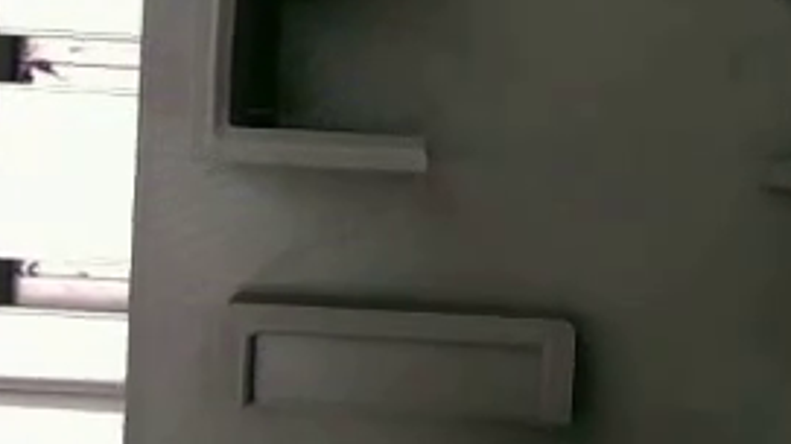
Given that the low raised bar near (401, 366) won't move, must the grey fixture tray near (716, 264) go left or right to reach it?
Left

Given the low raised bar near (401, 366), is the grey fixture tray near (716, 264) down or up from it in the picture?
Up

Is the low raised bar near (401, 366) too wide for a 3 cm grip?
No

